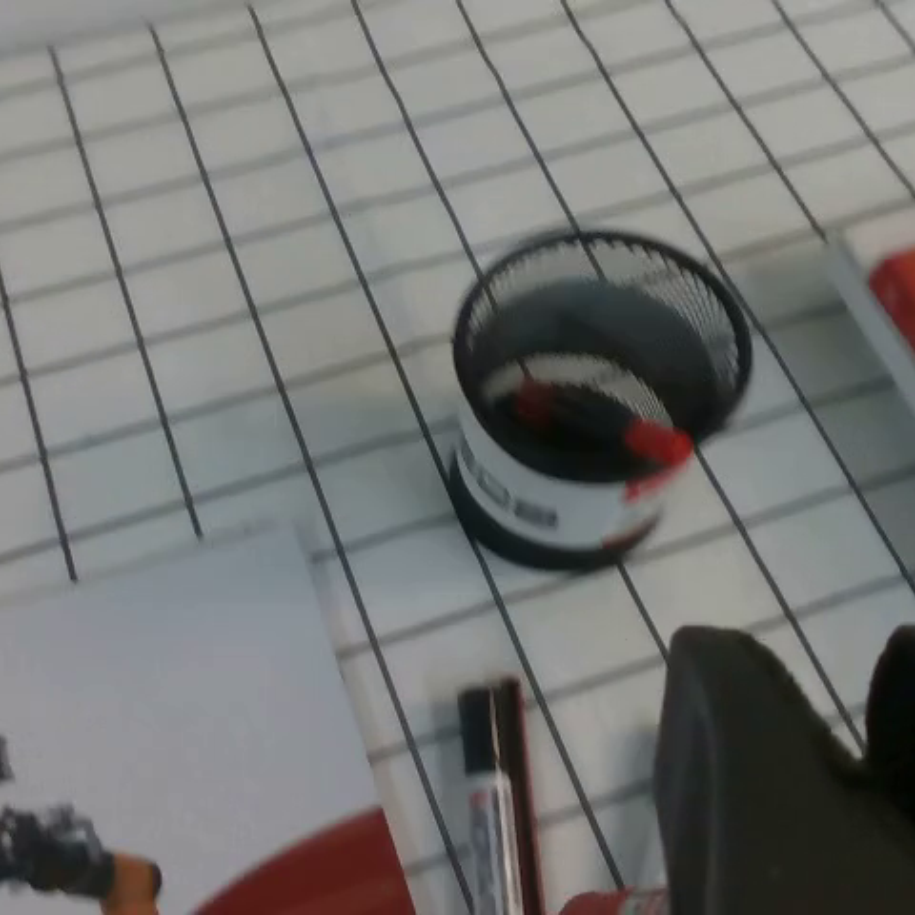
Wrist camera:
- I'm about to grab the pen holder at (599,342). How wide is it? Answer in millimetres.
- ~79 mm
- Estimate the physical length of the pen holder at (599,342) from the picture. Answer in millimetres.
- ~116 mm
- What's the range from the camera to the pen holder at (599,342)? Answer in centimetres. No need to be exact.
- ~42 cm
